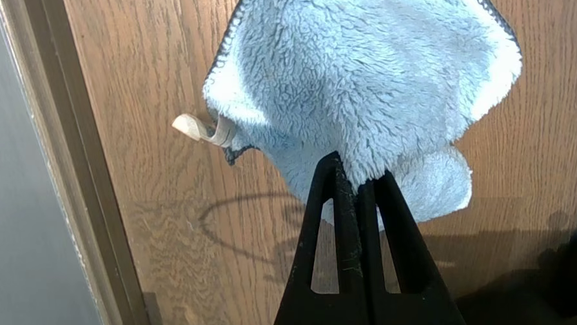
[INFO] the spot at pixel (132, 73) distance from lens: 465mm
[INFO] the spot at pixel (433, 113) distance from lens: 123mm
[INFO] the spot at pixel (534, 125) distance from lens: 456mm
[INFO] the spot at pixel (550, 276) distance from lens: 534mm
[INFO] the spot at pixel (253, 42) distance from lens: 141mm
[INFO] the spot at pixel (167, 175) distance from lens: 513mm
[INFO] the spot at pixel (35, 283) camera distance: 411mm
